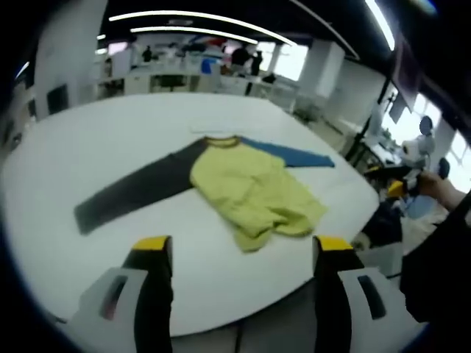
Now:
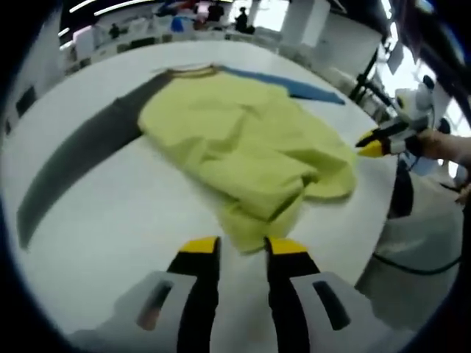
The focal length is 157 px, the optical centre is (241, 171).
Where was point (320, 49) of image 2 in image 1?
[334, 99]
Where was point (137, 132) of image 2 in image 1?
[190, 185]
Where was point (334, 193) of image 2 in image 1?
[294, 232]
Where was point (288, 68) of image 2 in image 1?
[295, 132]
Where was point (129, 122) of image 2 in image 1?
[181, 175]
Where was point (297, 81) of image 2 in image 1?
[297, 149]
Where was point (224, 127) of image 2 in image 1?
[239, 191]
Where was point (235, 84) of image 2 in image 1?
[249, 156]
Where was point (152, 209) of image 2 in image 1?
[202, 227]
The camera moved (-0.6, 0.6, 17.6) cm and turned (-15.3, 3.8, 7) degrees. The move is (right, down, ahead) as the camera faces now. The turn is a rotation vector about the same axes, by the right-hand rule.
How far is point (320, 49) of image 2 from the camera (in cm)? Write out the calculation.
Same point in image 1: (334, 99)
Lens distortion: too large to triangulate
Estimated depth ≈ 308.9 cm
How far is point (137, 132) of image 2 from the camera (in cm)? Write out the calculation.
Same point in image 1: (190, 185)
Lens distortion: too large to triangulate
Estimated depth ≈ 17.0 cm
